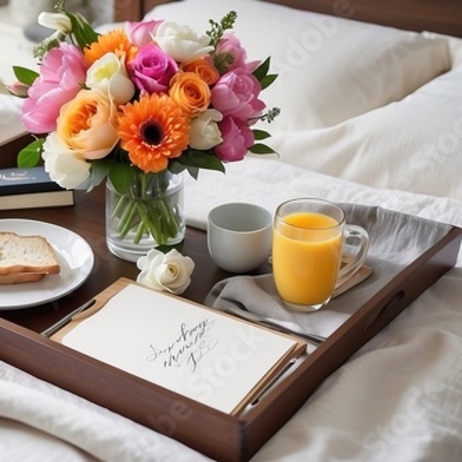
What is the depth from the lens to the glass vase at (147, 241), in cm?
141.6
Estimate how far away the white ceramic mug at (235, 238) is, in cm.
140.1
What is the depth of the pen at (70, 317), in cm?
127.2
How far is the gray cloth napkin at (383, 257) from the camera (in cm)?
136.1
